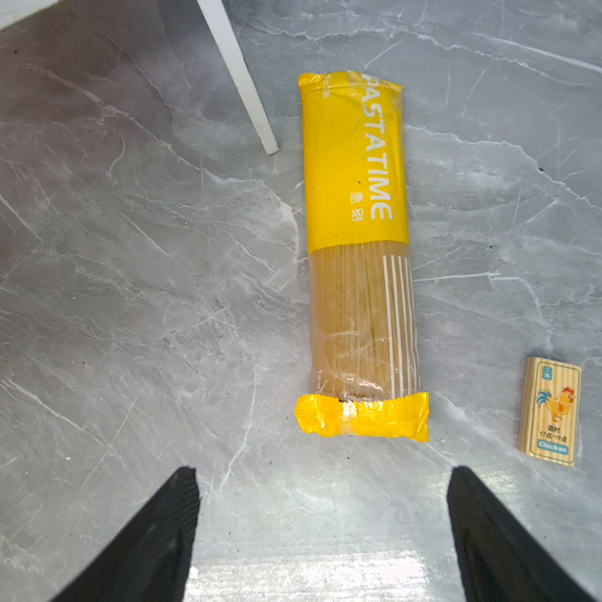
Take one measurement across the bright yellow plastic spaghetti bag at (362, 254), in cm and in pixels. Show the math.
Physical size ≈ 26.0 cm
Opposite edges: (362, 74), (362, 435)
Size in the image = 435 − 74 = 361 px
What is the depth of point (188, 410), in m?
0.264
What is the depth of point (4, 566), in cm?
25.6
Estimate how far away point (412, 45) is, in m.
0.311
